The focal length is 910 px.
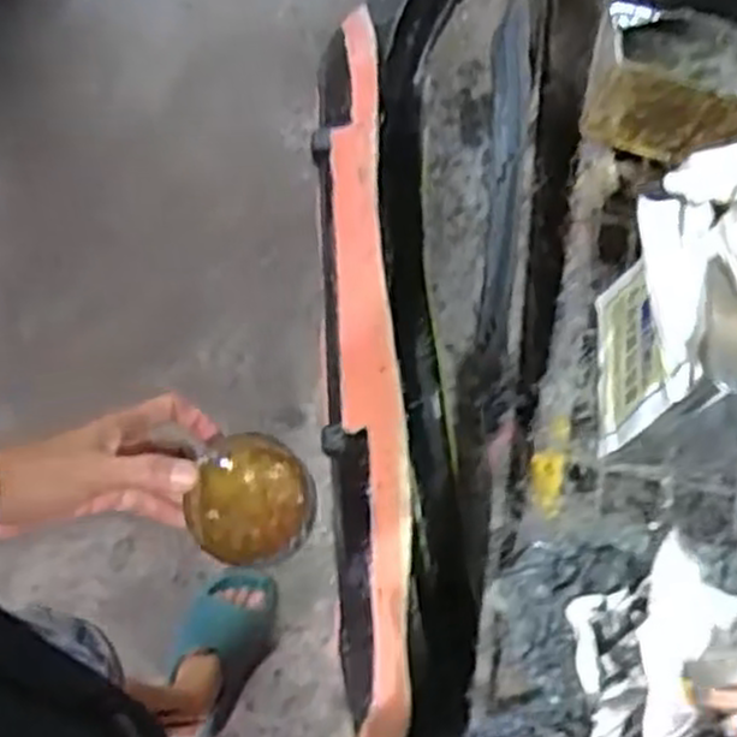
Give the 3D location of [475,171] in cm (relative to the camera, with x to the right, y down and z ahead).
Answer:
(21.0, -38.3, 174.8)

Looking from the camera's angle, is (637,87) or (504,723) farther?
(637,87)

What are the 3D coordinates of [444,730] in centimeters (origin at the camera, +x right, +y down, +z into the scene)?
(11.1, 51.5, 130.5)

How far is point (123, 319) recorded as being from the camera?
181.2 cm

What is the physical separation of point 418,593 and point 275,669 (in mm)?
272

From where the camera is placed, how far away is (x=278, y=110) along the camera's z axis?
1809 mm

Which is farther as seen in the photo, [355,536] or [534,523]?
[355,536]

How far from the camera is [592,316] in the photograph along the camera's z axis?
0.787m

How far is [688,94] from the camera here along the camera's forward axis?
747 millimetres

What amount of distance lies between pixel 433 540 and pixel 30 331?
90.0 centimetres

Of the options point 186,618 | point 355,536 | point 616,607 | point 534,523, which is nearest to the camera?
point 616,607

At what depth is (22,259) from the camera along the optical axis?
1.765 meters

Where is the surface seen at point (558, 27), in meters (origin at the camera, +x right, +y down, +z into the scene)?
(0.369, -0.660, 1.721)

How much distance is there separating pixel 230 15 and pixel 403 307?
786 mm

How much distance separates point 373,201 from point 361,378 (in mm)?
259

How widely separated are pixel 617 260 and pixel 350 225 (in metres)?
0.549

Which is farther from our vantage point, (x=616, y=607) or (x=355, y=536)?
(x=355, y=536)

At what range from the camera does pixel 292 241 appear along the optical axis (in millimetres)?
1776

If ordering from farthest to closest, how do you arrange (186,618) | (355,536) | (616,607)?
(186,618) → (355,536) → (616,607)

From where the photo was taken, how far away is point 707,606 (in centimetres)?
67.0

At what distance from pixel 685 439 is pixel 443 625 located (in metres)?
0.712

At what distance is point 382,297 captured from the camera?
1219 millimetres

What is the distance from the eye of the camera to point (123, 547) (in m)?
1.536
